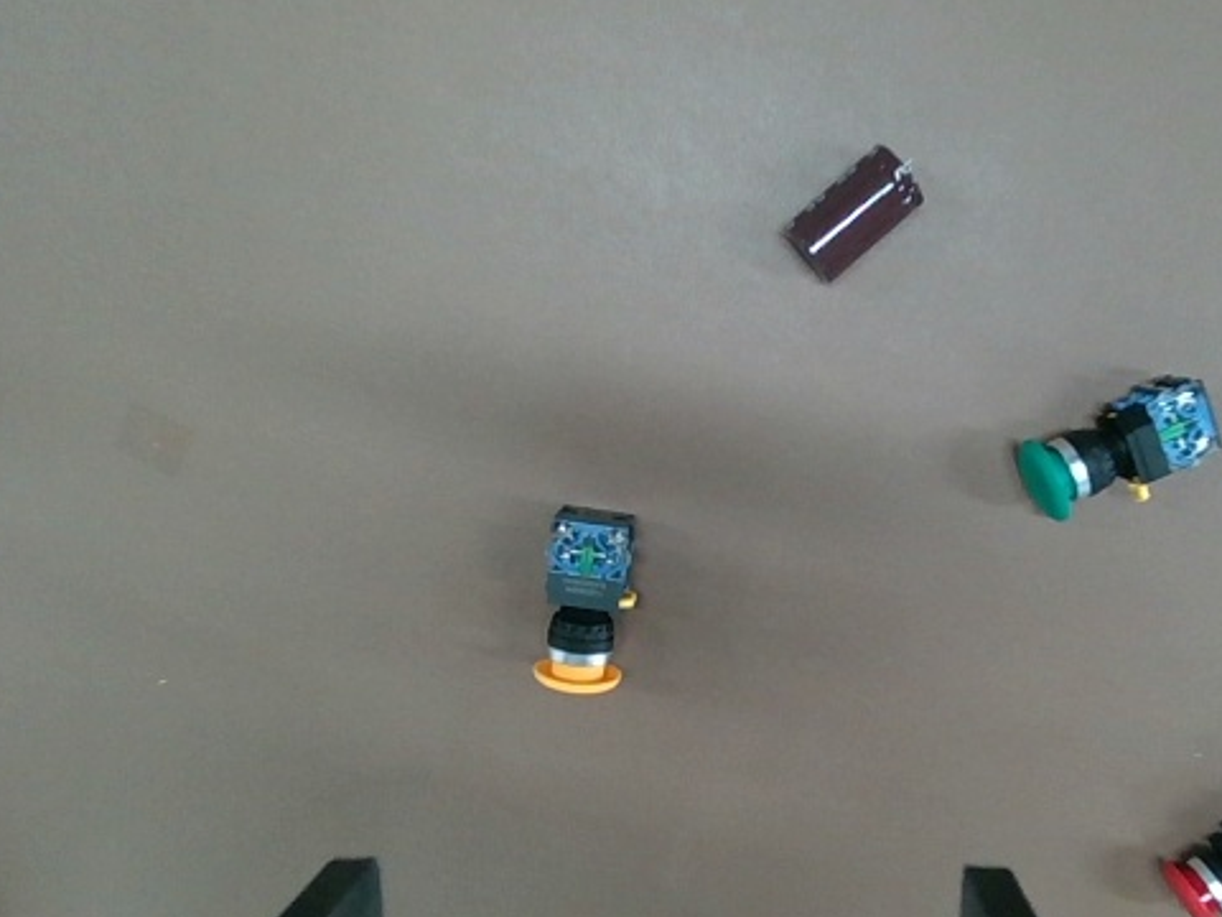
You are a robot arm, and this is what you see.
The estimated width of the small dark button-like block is 28 millimeters.
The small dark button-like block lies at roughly 390 millimeters from the camera.
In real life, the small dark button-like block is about 55 millimeters long.
